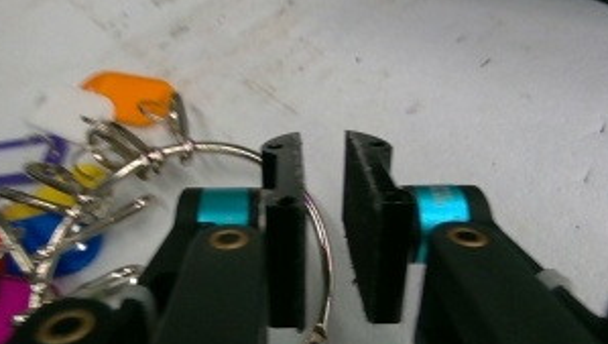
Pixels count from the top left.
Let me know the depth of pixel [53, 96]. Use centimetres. 18.4 cm
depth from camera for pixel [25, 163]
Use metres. 0.163 m
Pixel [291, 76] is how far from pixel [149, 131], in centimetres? 5.7 cm
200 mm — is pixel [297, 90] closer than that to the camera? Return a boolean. true
